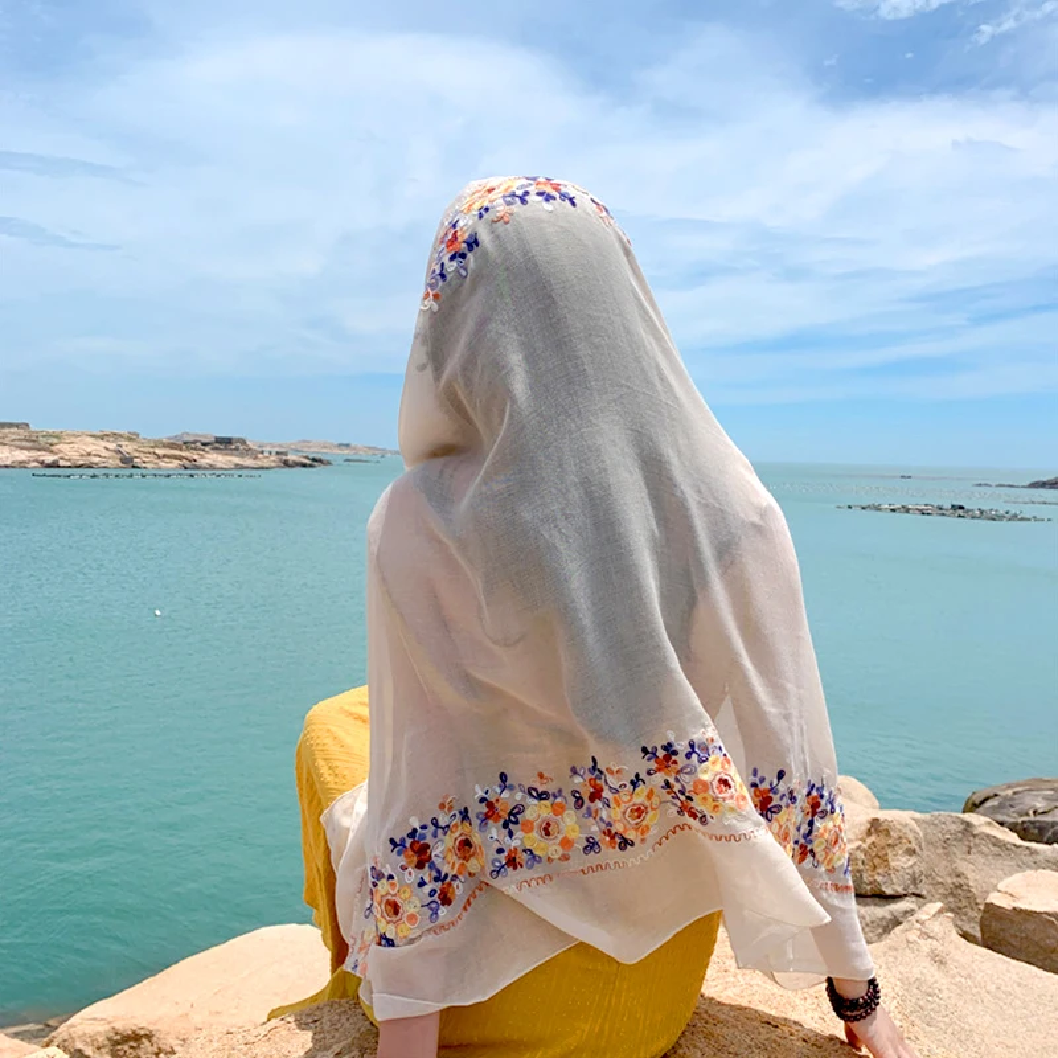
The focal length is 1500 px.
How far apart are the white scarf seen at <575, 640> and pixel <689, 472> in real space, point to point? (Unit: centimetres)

20.9 centimetres or so.

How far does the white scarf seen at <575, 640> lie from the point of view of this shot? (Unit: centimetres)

About 143.0 centimetres from the camera.

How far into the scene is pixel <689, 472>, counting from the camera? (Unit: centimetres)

That's 149.3 centimetres.

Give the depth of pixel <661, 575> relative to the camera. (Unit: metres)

Somewhere near 1.480 metres.

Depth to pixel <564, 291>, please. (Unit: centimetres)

About 149.5 centimetres.

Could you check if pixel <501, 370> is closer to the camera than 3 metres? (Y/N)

Y.

